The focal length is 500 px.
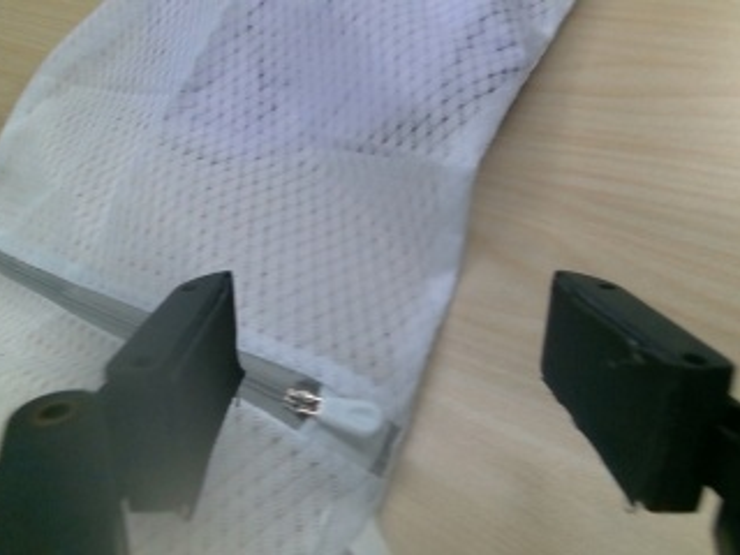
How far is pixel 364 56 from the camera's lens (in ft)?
0.730

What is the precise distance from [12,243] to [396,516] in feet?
0.792

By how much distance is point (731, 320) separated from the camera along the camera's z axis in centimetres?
16.6

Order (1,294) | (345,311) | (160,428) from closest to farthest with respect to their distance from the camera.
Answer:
1. (160,428)
2. (345,311)
3. (1,294)

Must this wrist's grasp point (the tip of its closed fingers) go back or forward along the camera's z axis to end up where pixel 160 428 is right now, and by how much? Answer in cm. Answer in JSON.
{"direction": "back", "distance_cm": 4.6}

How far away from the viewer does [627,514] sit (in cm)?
14.5

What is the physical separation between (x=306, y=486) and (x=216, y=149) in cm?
16.3

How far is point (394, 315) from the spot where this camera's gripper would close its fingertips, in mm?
77

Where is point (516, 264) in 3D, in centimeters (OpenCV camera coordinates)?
(5.5, -0.5, 19.2)

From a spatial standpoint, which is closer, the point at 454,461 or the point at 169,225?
the point at 454,461

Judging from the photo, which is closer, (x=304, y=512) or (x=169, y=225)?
(x=304, y=512)

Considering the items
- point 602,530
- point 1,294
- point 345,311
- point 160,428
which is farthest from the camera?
point 1,294

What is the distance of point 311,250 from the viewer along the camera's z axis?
205 mm

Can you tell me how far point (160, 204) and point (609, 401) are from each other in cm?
21.0

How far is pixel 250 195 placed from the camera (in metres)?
0.226

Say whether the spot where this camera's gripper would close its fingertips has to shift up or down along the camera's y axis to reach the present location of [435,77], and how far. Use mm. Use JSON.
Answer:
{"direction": "up", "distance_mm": 92}

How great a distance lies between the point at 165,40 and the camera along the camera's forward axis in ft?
0.913

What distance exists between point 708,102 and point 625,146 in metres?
0.038

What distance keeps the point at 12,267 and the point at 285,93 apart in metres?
0.165

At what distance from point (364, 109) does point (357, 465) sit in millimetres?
146

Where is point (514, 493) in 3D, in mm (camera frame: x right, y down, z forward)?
(44, 65, 154)

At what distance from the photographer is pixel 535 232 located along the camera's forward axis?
19.8 cm

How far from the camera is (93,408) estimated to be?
2.39 inches

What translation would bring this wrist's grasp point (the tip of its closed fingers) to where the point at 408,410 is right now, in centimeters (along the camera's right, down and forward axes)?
(1.0, 3.7, 6.0)

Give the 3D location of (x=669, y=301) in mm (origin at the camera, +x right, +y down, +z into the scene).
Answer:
(101, 8, 173)

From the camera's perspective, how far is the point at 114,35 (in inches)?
11.63

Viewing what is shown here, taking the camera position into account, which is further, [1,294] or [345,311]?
[1,294]
